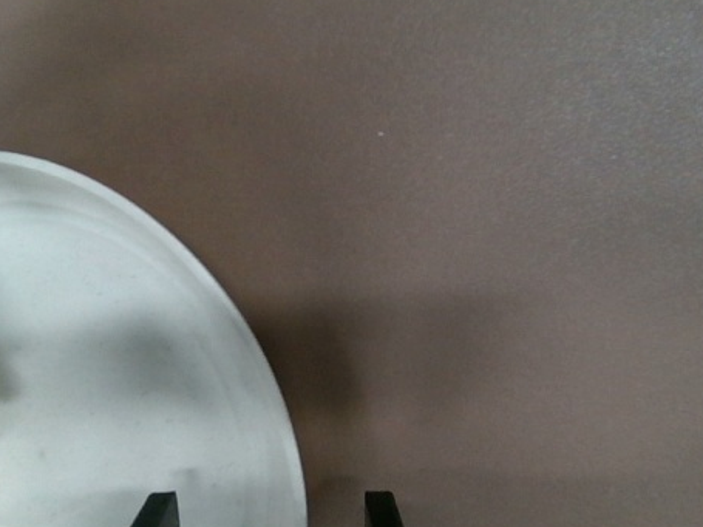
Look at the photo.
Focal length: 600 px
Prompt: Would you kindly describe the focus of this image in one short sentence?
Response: The image looks rather soft and slightly blurry.

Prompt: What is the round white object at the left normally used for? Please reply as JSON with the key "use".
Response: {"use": "holding or serving food"}

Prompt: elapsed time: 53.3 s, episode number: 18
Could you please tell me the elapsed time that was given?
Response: 53.3 s

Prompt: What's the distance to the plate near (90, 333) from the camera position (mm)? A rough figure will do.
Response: 178 millimetres

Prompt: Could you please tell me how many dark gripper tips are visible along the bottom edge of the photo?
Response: Two gripper tips

